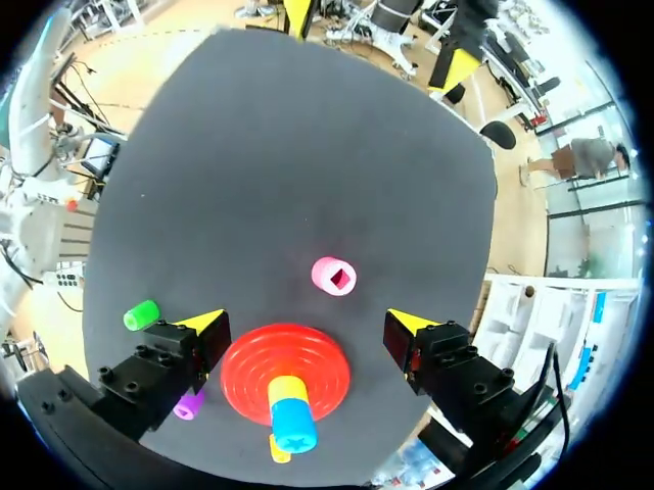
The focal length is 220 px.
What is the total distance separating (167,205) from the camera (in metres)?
0.227

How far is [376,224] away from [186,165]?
26.1 centimetres

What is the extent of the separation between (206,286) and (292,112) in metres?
0.253

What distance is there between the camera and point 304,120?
263 millimetres

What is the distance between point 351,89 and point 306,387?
0.430m

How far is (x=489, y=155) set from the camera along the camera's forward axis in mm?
328

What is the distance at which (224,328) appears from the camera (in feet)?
0.330

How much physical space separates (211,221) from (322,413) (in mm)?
296

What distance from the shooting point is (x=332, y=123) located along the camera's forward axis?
27.0 centimetres

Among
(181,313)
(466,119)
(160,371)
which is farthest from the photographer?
(466,119)

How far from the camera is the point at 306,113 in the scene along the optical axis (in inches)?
10.41

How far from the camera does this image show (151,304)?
20.9 cm

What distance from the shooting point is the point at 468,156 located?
1.029 feet

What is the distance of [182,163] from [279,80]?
0.617 ft

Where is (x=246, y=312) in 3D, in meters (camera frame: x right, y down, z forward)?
(-0.082, 0.089, 0.240)

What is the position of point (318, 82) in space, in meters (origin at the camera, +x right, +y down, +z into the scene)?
(0.005, -0.242, 0.270)

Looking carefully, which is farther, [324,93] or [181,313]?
[324,93]

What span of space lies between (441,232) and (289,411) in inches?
12.30

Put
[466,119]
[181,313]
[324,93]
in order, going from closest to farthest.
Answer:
[181,313]
[324,93]
[466,119]

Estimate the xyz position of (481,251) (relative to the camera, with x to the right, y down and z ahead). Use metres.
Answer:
(0.303, 0.024, 0.307)

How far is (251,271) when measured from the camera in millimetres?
244

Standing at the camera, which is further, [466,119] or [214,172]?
[466,119]
